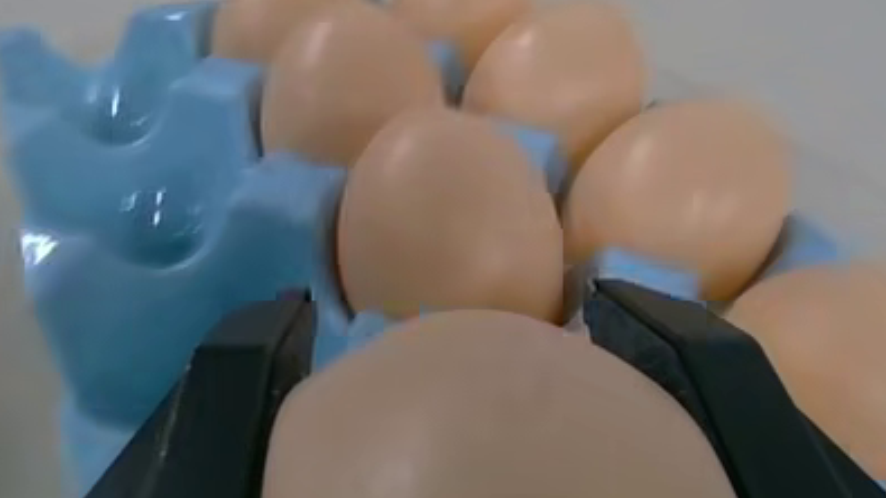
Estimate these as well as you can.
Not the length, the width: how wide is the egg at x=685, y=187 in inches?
1.5 inches
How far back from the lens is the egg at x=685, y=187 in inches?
6.3 inches
